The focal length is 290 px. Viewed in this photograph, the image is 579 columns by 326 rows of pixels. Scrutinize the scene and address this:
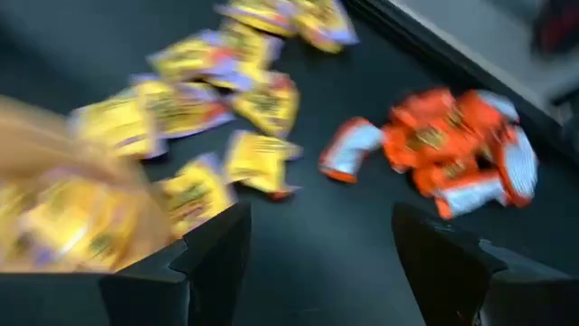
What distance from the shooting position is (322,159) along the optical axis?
12.16 inches

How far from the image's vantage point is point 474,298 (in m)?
0.064

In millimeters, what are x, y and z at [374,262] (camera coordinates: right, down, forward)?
(78, 95, 283)

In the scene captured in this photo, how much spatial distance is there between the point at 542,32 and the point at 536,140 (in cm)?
144.9

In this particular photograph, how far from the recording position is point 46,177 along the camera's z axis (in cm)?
25.6

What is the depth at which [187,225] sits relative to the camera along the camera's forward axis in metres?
0.272

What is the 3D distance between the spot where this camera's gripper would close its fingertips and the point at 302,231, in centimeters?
18.5

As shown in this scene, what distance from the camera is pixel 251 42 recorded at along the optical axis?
1.066 feet

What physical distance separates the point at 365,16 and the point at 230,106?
20.2 cm

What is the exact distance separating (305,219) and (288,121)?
0.345 ft

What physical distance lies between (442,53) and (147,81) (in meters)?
0.326

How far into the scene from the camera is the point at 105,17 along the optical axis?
0.346m

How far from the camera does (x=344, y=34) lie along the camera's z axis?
0.331m

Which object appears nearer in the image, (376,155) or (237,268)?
(237,268)

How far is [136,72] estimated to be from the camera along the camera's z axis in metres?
0.327

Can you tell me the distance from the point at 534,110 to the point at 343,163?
0.737 ft

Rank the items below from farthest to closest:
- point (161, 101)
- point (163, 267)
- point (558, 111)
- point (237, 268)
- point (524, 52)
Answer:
point (524, 52), point (558, 111), point (161, 101), point (237, 268), point (163, 267)

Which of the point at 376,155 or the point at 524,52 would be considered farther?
the point at 524,52

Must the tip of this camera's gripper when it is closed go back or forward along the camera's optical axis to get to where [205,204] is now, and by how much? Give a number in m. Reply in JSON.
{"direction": "forward", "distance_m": 0.168}

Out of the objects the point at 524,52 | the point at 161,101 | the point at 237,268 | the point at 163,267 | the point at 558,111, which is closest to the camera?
the point at 163,267

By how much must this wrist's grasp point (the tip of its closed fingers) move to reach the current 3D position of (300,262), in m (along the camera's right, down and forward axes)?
(-0.003, 0.075, 0.171)

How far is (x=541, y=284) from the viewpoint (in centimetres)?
4.8

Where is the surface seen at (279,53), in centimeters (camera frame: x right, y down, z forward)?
(-1.6, -12.9, 34.2)

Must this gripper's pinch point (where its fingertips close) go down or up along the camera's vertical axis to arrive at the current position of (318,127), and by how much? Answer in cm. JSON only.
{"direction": "up", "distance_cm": 5.9}

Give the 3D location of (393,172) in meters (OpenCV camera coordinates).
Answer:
(0.106, 0.009, 0.309)

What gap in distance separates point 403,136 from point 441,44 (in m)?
0.132

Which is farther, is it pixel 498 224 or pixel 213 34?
pixel 213 34
